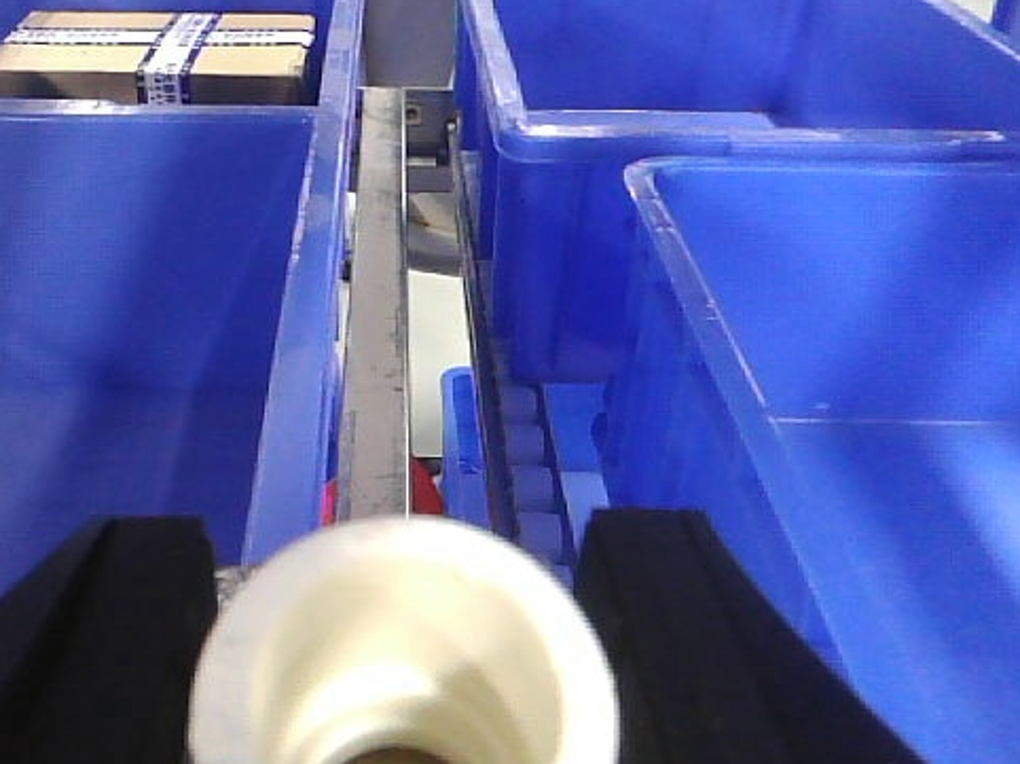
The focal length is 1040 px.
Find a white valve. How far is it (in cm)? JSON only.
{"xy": [405, 657], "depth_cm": 10.1}
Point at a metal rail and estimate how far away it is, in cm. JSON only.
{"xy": [377, 310], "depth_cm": 61.8}
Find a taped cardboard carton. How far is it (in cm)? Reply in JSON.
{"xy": [147, 51], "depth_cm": 79.4}
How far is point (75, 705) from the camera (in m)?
0.083
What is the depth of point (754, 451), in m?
0.324
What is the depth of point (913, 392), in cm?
56.3
